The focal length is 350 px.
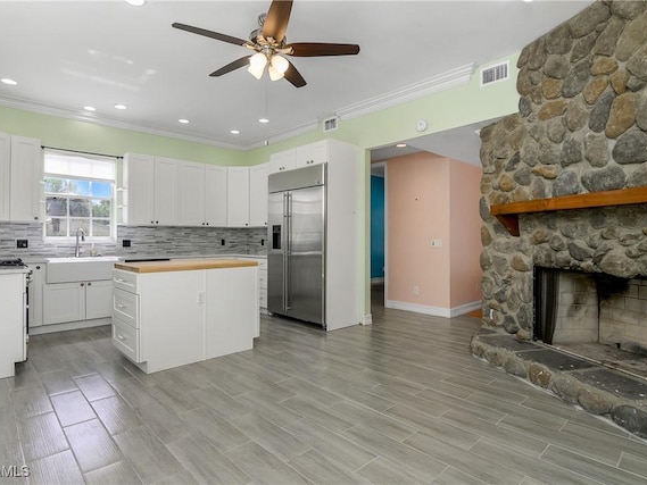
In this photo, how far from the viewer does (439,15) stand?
9.40 feet

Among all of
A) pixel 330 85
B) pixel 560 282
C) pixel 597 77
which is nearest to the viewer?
pixel 597 77

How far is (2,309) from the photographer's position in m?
2.95

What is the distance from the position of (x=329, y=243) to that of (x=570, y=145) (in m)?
2.67

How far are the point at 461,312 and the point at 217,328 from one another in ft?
12.8

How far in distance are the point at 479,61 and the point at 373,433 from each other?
355cm

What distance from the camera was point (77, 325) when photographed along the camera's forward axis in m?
4.53

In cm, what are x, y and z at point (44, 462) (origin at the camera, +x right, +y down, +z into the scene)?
(-145, 115, 180)

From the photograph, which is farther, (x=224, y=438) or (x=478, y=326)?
(x=478, y=326)

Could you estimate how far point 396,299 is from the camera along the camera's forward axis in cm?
619

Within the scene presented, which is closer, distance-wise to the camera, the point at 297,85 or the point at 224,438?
the point at 224,438

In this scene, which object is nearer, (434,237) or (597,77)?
(597,77)

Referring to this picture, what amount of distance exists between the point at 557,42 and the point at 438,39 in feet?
3.17

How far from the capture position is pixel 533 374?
283 cm

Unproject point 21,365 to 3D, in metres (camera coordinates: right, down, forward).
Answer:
(-2.80, 1.13, 3.20)

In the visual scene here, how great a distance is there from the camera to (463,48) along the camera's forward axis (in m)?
3.35

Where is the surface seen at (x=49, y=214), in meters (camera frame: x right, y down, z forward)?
(-3.80, -0.39, 4.81)

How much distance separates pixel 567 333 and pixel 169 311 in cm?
371

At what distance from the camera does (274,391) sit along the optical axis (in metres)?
2.71

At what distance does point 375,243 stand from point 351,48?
6.58 m

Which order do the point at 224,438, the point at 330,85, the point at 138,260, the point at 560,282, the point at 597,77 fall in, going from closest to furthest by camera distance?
the point at 224,438, the point at 597,77, the point at 560,282, the point at 330,85, the point at 138,260

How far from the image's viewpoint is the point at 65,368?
3121mm

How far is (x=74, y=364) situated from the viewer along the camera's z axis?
128 inches
